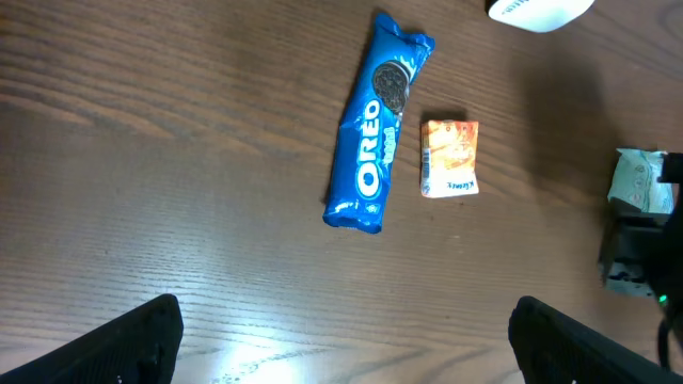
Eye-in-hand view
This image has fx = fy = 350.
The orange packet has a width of 5.0 cm.
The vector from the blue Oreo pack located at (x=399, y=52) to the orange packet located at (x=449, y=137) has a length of 9.1 cm.
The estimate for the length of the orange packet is 7.2 cm.
